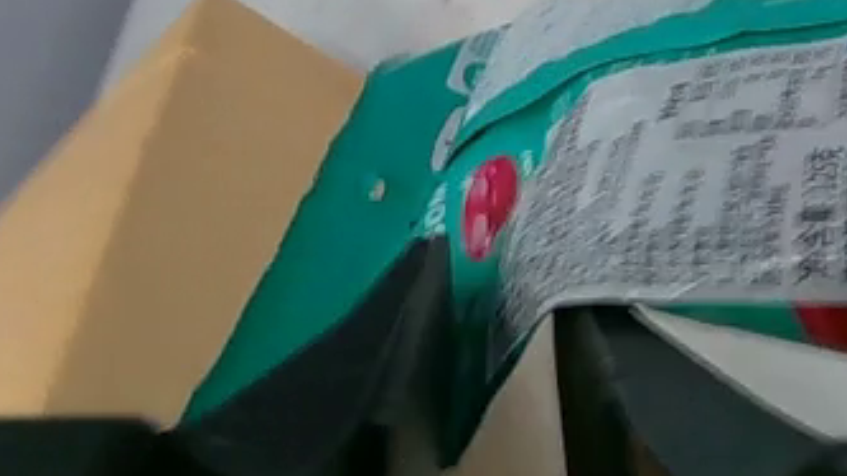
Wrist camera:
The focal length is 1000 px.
Prompt: Relative to where the hand is now, is the green packet near (777, 138) left or right?
Response: right

